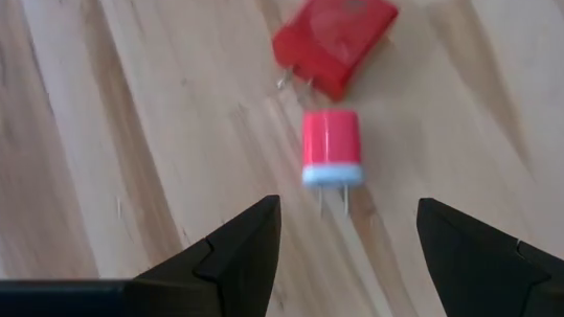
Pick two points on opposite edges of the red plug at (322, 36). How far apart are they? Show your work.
True span ≈ 4.3 cm
Edge pixels: (293, 18), (361, 62)
Span in the image = sqrt((361 - 293)^2 + (62 - 18)^2) = 81 px
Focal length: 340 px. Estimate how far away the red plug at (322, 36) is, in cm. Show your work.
Distance = focal length * true span / span in the image = 340 * 4.3 / 81 = 18.0 cm
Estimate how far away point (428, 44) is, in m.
0.21
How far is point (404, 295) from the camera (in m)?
0.18
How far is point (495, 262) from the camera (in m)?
0.07
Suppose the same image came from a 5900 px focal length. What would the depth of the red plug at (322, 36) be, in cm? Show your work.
Distance = focal length * true span / span in the image = 5900 * 4.3 / 81 = 313.2 cm
